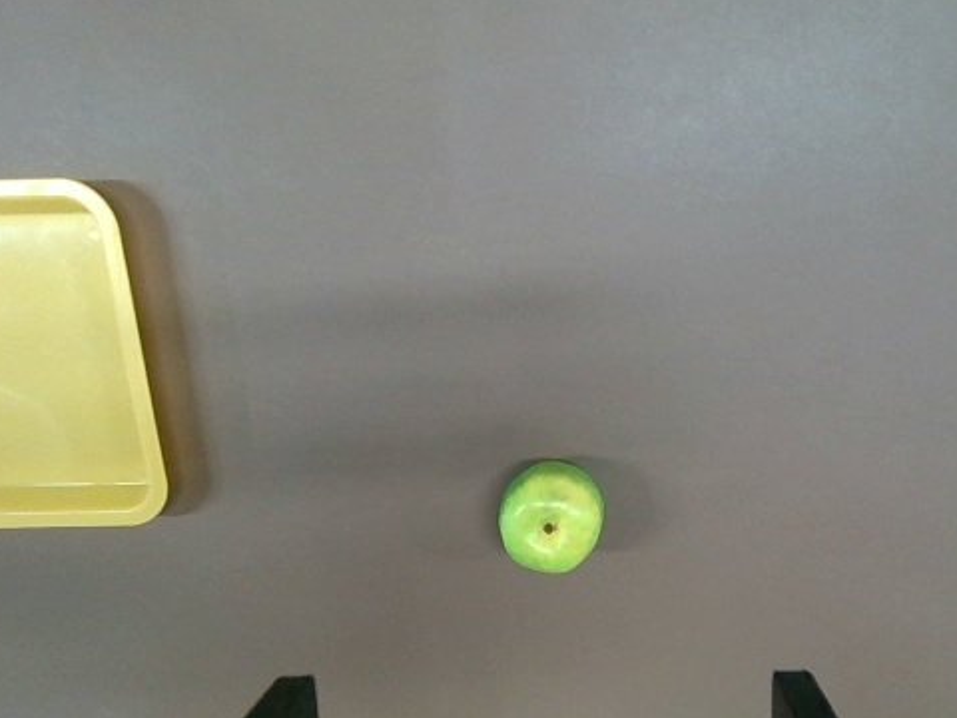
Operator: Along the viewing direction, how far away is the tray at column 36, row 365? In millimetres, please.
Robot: Somewhere near 597 millimetres.
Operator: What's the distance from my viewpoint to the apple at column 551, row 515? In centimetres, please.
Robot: 55.2 centimetres, roughly.
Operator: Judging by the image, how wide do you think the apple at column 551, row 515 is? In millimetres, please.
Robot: About 75 millimetres across.
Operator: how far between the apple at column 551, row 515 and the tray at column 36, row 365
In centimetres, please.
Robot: Straight line: 42.2 centimetres.
